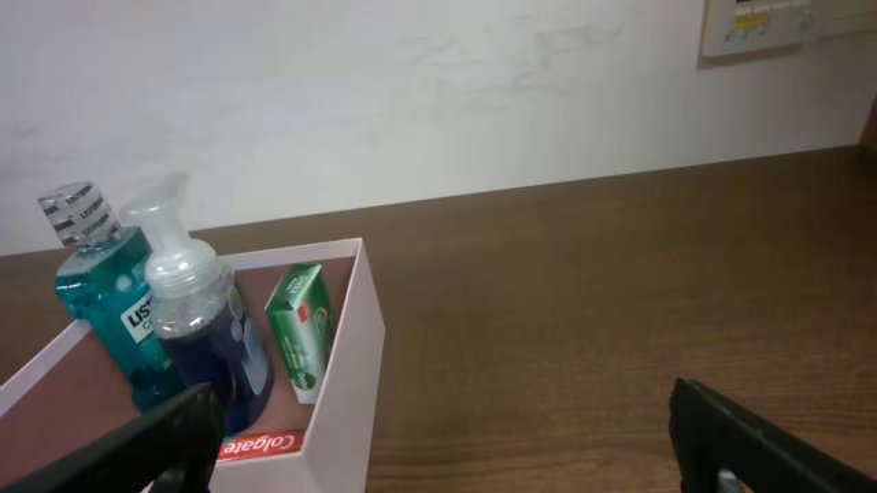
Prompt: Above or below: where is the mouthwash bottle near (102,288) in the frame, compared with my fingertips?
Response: Above.

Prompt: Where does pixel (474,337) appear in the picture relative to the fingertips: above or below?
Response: Above.

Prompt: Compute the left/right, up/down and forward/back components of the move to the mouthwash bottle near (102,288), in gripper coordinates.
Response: 0.21 metres left / 0.07 metres down / 0.17 metres forward.

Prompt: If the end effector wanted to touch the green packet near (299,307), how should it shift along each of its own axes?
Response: 0.09 metres left / 0.09 metres down / 0.17 metres forward.

